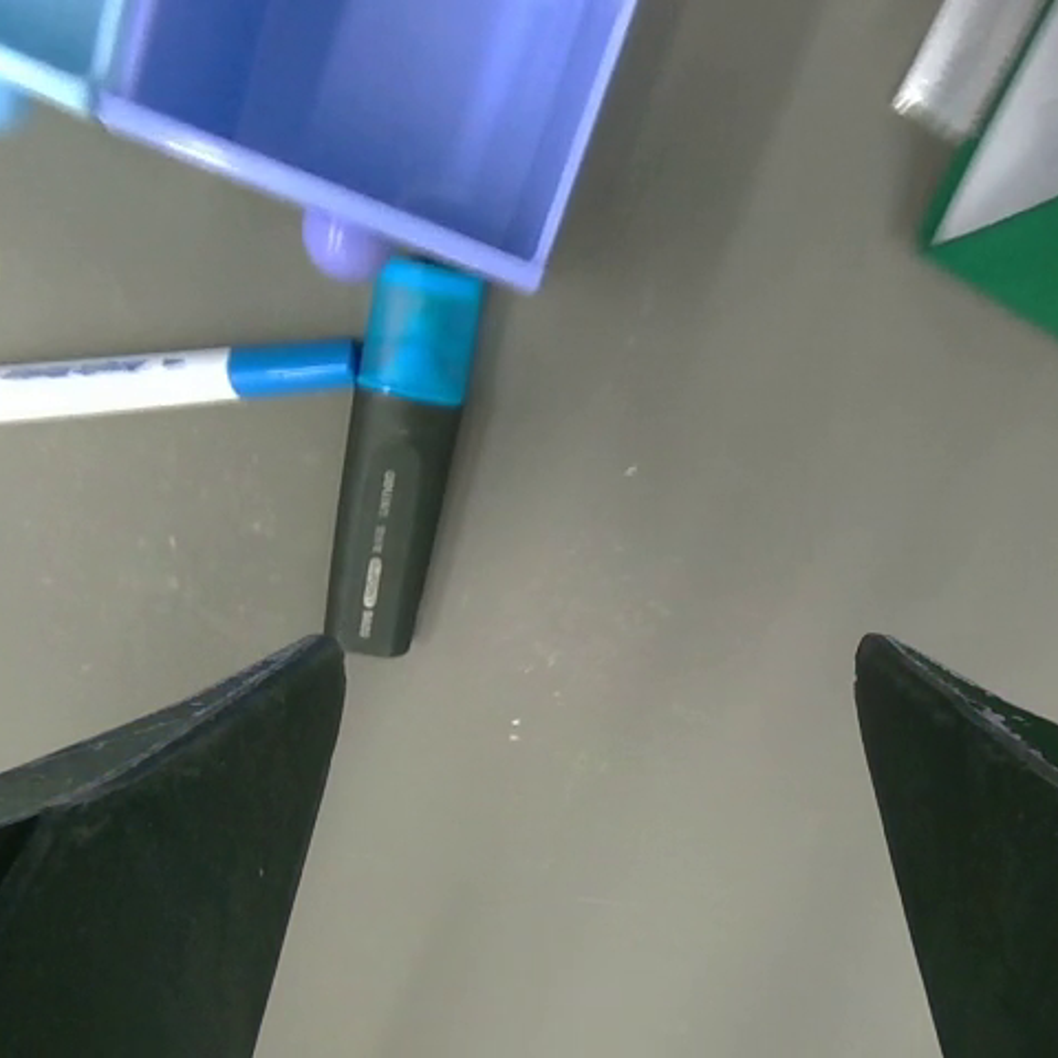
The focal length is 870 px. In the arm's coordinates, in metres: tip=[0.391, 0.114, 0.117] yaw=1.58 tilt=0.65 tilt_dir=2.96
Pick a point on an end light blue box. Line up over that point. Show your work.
End light blue box: at (426, 126)
Going straight down, the gripper lands at: (551, 525)
Gap right in the image ≈ -0.031 m
Gap up in the image ≈ 0.102 m
Image right, in the arm's axes = (cos(yaw), sin(yaw)) = (cos(1.58), sin(1.58)) = (-0.009, 1.000)
Image up, in the arm's axes = (-sin(yaw), cos(yaw)) = (-1.000, -0.009)
Move = gap right * image right + gap up * image up = -0.031 * (-0.009, 1.000) + 0.102 * (-1.000, -0.009) = (-0.102, -0.032) m
New position = tip + move = (0.391, 0.114) + (-0.102, -0.032) = (0.289, 0.082) m
Distance to move = sqrt((-0.102)^2 + (-0.032)^2) = 0.107 m
Already lined up (within 0.02 m)? 0.107 >= 0.02, so no
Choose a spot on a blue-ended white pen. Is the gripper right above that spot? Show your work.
Blue-ended white pen: at (206, 375)
Going straight down, the gripper lands at: (551, 525)
Gap right in the image ≈ -0.087 m
Gap up in the image ≈ 0.043 m
Image right, in the arm's axes = (cos(yaw), sin(yaw)) = (cos(1.58), sin(1.58)) = (-0.009, 1.000)
Image up, in the arm's axes = (-sin(yaw), cos(yaw)) = (-1.000, -0.009)
Move = gap right * image right + gap up * image up = -0.087 * (-0.009, 1.000) + 0.043 * (-1.000, -0.009) = (-0.042, -0.087) m
New position = tip + move = (0.391, 0.114) + (-0.042, -0.087) = (0.349, 0.027) m
Distance to move = sqrt((-0.042)^2 + (-0.087)^2) = 0.097 m
Lined up (within 0.02 m)? 0.097 >= 0.02, so no
